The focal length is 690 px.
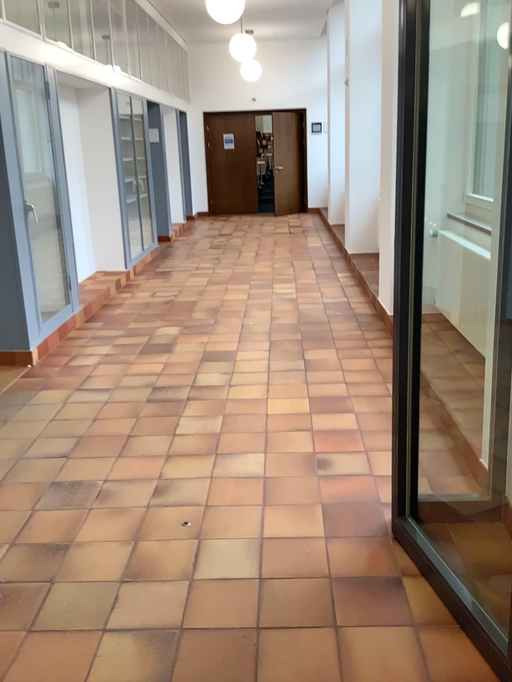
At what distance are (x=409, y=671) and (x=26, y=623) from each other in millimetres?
1232

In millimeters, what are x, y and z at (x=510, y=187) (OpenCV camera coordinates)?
(923, -556, 2482)

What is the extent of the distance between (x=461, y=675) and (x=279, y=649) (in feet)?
1.75

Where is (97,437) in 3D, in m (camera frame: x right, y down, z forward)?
(-0.84, 0.51, 3.72)

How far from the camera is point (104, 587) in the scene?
2.48 meters

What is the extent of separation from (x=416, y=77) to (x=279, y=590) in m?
1.86

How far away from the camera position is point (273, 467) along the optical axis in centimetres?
334

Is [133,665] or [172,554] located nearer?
[133,665]

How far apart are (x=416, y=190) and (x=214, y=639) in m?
1.64

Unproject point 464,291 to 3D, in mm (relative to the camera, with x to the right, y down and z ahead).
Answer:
(1366, -323, 4500)

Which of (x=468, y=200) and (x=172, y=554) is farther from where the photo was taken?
(x=468, y=200)

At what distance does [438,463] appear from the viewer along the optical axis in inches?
126

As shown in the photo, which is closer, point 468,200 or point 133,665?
point 133,665

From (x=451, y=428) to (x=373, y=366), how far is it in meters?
1.24

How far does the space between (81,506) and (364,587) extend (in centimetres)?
129

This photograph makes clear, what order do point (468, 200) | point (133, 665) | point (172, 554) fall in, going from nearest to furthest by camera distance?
point (133, 665)
point (172, 554)
point (468, 200)

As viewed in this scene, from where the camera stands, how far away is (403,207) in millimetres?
2467

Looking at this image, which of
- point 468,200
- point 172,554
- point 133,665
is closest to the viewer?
point 133,665

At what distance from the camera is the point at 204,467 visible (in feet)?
11.0

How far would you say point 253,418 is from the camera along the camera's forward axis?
3918 mm

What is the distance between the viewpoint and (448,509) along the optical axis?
9.32 feet

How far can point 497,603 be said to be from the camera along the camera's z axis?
2227mm

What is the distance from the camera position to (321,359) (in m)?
4.88
